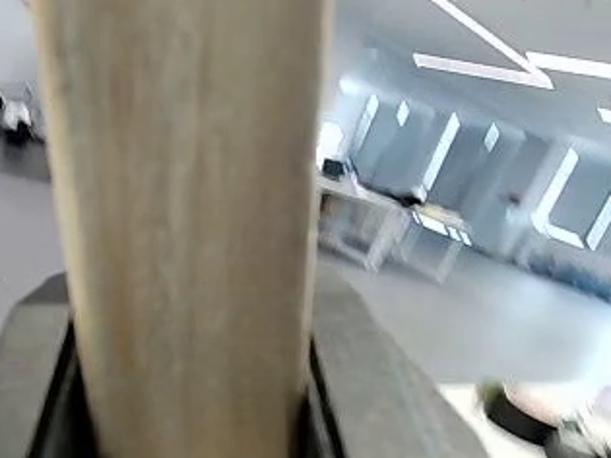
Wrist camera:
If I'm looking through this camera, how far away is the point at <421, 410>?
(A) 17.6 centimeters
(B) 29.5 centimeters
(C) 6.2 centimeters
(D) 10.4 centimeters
C
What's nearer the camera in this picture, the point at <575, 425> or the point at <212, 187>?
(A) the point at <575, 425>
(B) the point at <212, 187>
B
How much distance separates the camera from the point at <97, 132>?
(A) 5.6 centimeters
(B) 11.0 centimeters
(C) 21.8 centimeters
A
